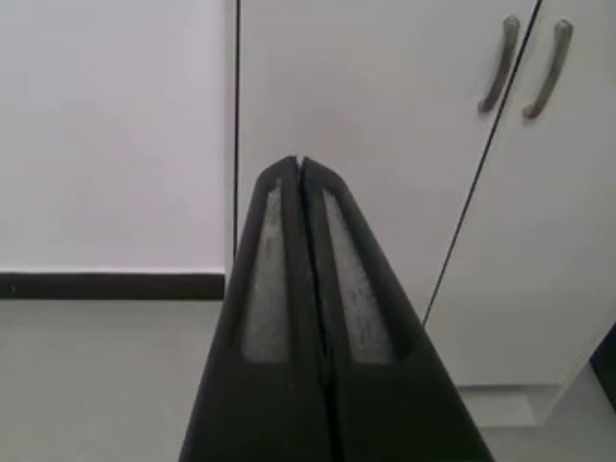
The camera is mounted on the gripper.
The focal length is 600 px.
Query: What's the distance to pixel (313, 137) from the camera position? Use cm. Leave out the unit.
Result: 51.6
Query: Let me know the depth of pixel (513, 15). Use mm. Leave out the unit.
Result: 464
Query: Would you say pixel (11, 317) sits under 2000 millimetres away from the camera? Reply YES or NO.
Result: YES.
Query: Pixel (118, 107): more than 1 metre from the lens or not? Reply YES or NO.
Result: NO.
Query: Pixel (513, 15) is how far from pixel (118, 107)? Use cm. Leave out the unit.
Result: 51.0
